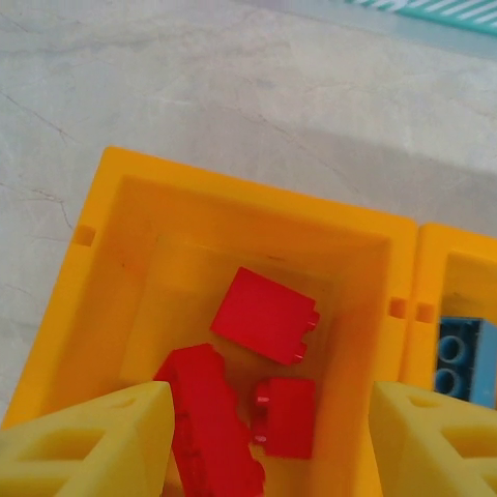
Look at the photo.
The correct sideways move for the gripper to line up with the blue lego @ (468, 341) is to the right.
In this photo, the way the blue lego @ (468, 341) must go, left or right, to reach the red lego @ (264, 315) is left.
